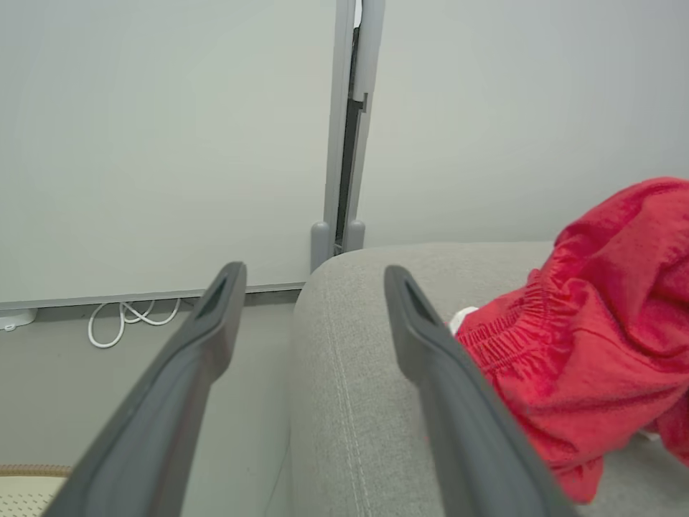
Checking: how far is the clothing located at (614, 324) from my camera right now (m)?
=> approximately 0.201 m
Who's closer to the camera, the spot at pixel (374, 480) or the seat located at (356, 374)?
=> the spot at pixel (374, 480)
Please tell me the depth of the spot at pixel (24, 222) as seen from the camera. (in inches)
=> approximately 23.7 in
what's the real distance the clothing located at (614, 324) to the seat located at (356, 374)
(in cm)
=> approximately 19.1 cm
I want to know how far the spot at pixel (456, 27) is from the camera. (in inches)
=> approximately 23.5 in
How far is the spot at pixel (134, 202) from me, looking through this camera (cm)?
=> approximately 63.6 cm
